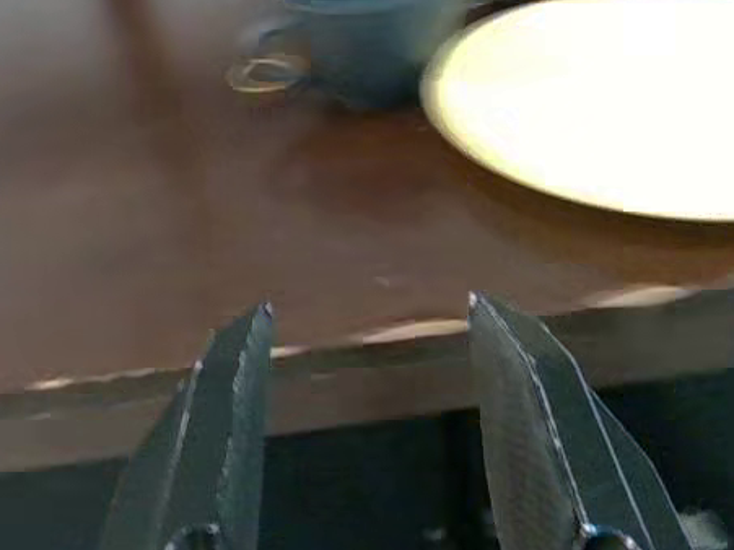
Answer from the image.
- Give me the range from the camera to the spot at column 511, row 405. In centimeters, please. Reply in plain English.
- The spot at column 511, row 405 sits 9.0cm from the camera.
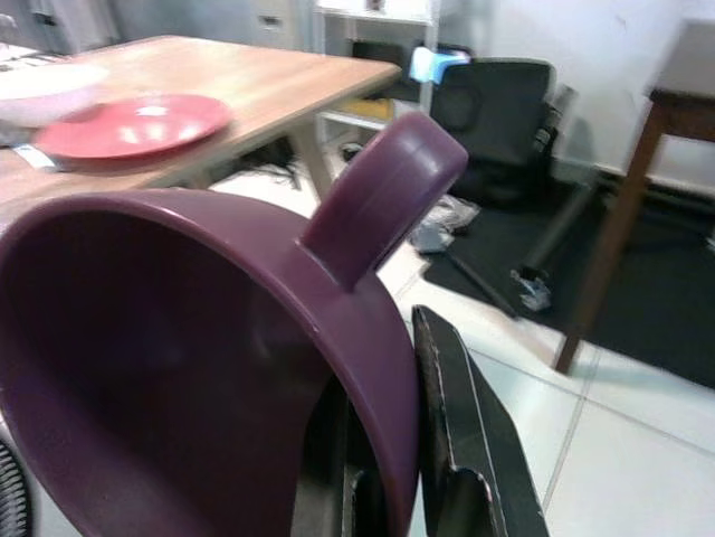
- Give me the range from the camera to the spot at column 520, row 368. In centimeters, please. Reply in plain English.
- The spot at column 520, row 368 sits 108.7cm from the camera.
